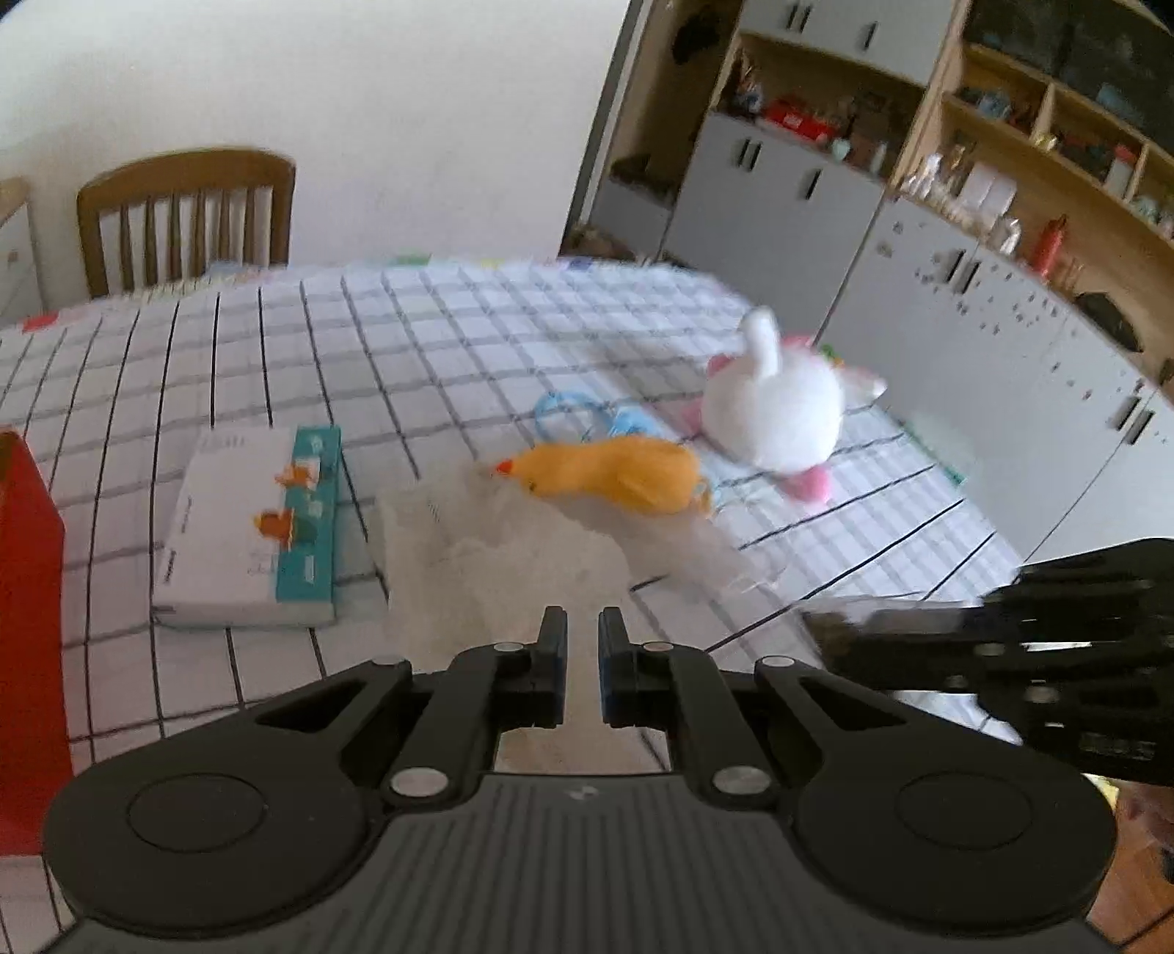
Operator: Which of the two, the yellow plush duck at (x=610, y=478) or the white plush bunny at (x=771, y=412), is further from the camera?
Robot: The white plush bunny
Operator: How far is the yellow plush duck at (x=610, y=478) from the white plush bunny at (x=771, y=412)? Say it as you would aloud.
Robot: Five inches
